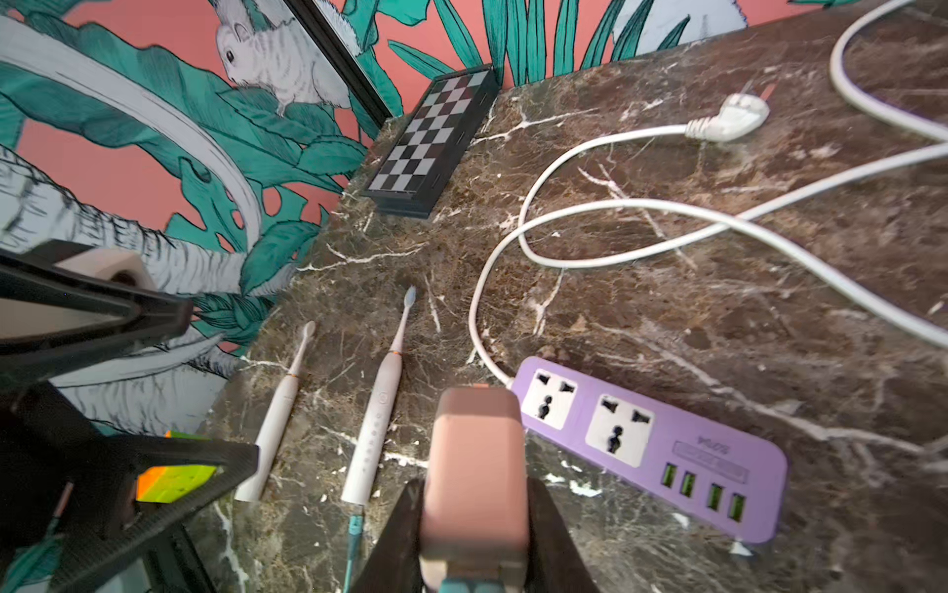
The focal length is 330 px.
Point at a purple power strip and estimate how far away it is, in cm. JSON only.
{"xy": [669, 449], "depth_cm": 19.5}
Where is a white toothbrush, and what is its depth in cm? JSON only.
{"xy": [363, 466], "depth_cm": 30.5}
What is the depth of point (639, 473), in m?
0.197
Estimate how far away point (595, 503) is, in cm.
22.6
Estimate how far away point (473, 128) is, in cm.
50.2
